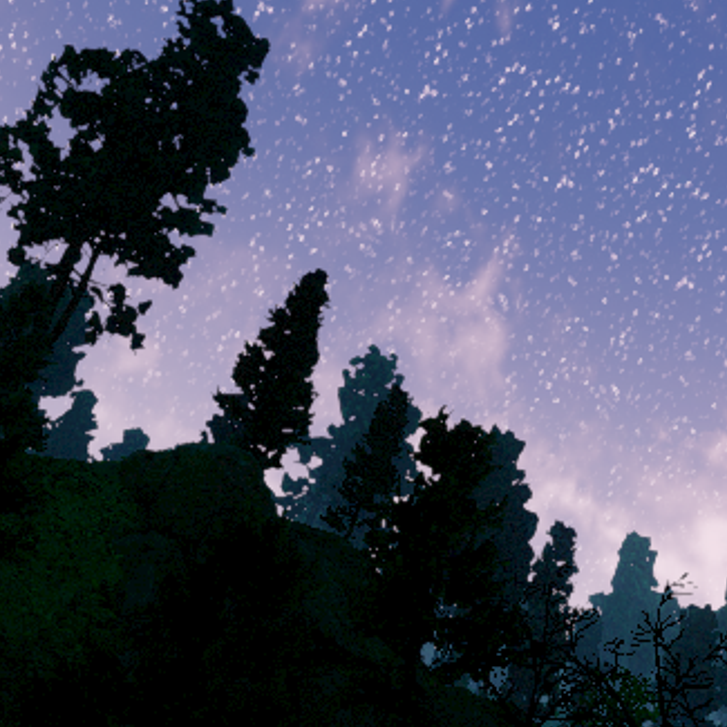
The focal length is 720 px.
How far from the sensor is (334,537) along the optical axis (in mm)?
46659

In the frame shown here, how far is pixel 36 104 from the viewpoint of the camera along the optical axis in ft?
182

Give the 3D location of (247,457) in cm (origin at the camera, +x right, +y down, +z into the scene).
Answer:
(-509, 446, 3419)

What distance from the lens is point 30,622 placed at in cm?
2657

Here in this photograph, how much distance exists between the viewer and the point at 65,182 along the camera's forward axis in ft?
188

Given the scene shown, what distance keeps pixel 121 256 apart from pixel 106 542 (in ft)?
104

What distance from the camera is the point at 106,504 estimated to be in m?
33.0

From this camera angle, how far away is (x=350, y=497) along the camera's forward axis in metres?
57.6

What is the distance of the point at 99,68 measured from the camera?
52.9m

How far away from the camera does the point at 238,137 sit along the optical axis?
203 ft

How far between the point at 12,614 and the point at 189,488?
27.0 ft

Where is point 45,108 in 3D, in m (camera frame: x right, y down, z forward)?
(-22.22, -18.09, 58.87)

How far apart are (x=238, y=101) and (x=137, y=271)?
53.8 feet

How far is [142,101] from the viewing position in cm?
5963

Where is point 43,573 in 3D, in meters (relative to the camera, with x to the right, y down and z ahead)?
(-11.53, 7.94, 28.53)
